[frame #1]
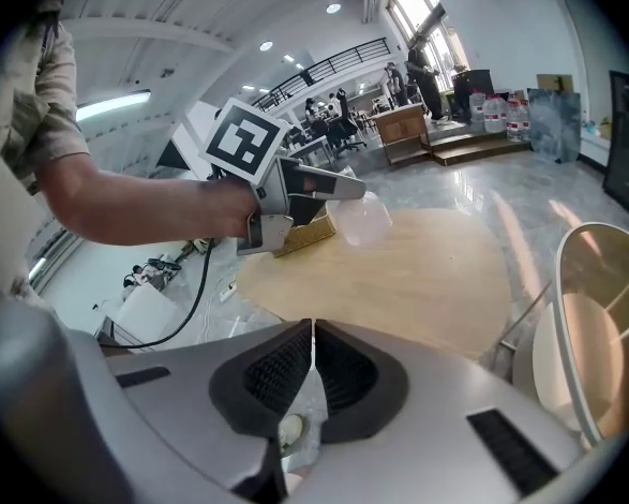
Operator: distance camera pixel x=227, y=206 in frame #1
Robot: 16.3 centimeters
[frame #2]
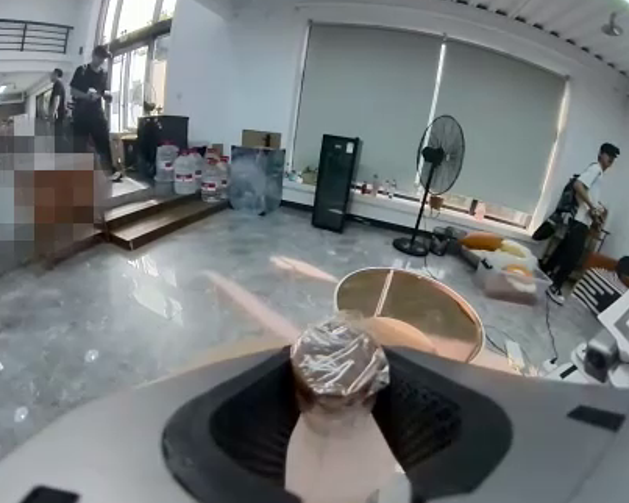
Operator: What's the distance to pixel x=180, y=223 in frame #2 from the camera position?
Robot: 234.3 centimeters
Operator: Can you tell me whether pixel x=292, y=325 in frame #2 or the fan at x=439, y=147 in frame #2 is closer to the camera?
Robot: Pixel x=292, y=325 in frame #2
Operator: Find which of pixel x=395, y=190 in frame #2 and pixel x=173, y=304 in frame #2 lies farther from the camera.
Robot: Pixel x=395, y=190 in frame #2
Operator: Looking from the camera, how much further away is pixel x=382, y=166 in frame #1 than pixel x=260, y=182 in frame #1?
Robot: 216.6 centimeters
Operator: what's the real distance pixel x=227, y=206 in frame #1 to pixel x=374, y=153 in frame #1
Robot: 276.5 centimeters
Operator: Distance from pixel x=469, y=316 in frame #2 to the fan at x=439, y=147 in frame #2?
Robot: 187.5 centimeters
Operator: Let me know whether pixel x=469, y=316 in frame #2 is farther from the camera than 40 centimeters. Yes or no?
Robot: Yes
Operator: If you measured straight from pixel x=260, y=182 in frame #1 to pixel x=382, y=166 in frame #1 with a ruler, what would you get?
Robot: 278.0 centimeters
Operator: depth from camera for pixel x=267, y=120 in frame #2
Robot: 304.9 centimeters
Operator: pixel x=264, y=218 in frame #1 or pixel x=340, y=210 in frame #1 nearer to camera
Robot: Pixel x=264, y=218 in frame #1
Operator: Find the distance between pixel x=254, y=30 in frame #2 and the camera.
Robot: 254.1 centimeters
